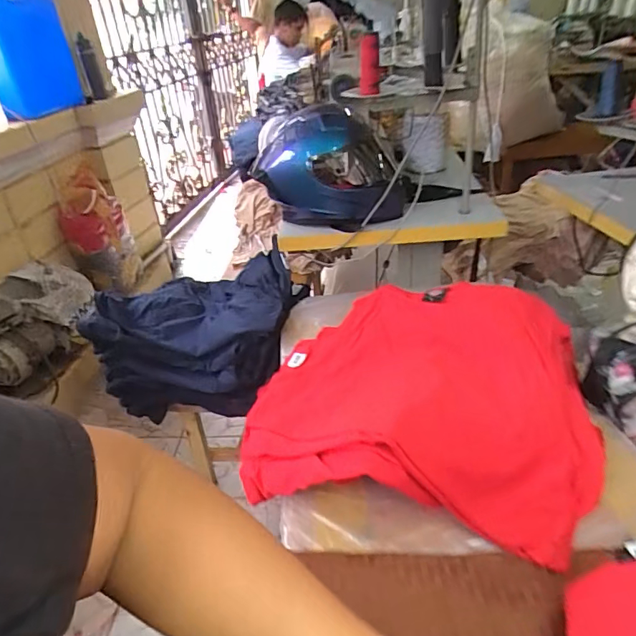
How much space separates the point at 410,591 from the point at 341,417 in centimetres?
21.0

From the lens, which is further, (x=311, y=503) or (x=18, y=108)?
(x=18, y=108)

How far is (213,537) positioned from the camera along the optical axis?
25.5 centimetres

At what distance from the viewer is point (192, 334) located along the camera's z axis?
41.30 inches

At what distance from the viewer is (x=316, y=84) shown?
1.178m

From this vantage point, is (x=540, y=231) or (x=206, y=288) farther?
(x=540, y=231)

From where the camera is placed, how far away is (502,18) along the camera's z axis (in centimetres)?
212.3

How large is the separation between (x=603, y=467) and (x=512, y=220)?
1.173m

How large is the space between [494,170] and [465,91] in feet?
6.076

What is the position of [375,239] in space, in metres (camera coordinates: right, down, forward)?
(0.137, -0.187, 1.099)

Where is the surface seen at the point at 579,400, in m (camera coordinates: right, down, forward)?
(0.361, 0.113, 0.638)

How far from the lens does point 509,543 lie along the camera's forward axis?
0.529 m

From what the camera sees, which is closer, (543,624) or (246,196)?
(543,624)

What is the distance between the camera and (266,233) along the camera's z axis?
62.24 inches

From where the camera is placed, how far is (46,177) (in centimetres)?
171.5

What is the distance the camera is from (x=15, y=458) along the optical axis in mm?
190

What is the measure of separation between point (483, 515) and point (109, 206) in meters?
1.928

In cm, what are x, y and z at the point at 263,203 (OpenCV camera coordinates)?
(-18.1, -38.4, 154.2)

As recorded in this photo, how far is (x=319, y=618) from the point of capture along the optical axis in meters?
0.244

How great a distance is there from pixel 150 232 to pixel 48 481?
265.3 centimetres

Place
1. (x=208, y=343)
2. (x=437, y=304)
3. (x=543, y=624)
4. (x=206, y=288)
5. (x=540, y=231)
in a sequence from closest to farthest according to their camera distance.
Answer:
(x=543, y=624) → (x=437, y=304) → (x=208, y=343) → (x=206, y=288) → (x=540, y=231)

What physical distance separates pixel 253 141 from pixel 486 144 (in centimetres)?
122.5

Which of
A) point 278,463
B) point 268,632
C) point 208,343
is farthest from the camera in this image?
point 208,343
